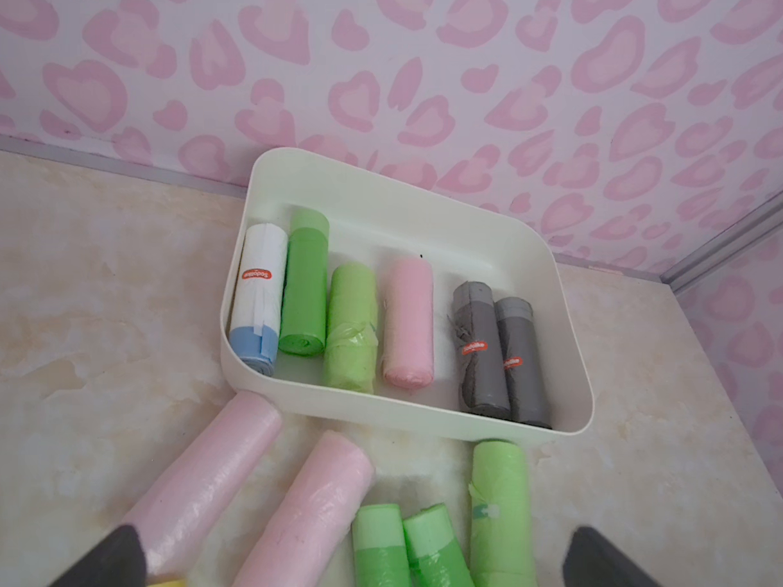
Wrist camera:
<question>From the wrist camera view, how far is the shallow cream-white plastic storage box seen at (390, 219) from the fingertips?</question>
<answer>My estimate: 45.0 cm.</answer>
<question>Work out how far the gripper fingertips are from the pink roll seen at (309, 523).</question>
<answer>23.3 cm from the fingertips.</answer>
<question>Is the pale green roll seen at (502, 532) sitting left or right of the fingertips?</question>
<answer>For the pale green roll seen at (502, 532), it's right.</answer>
<question>With 28 cm more along my pointing direction, would I still be short of the pale green roll seen at (502, 532)?</question>
<answer>Nope</answer>
